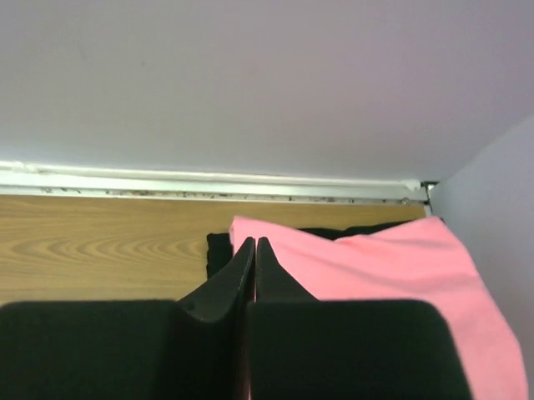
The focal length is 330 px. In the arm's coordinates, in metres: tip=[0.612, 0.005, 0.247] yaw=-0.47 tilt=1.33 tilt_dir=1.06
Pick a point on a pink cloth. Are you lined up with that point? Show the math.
Pink cloth: pixel (412, 260)
Where the gripper would land if lowered vertically: (228, 314)
Gap right in the image: about 0.189 m
Gap up in the image: about 0.048 m
Image right, in the arm's axes = (cos(yaw), sin(yaw)) = (cos(-0.47), sin(-0.47)) = (0.892, -0.453)
Image up, in the arm's axes = (-sin(yaw), cos(yaw)) = (0.453, 0.892)
Move = gap right * image right + gap up * image up = 0.189 * (0.892, -0.453) + 0.048 * (0.453, 0.892) = (0.190, -0.043) m
New position = tip + move = (0.612, 0.005) + (0.190, -0.043) = (0.802, -0.038) m
Distance to move = sqrt(0.190^2 + (-0.043)^2) = 0.195 m
Lined up (within 0.02 m)? 0.195 >= 0.02, so no
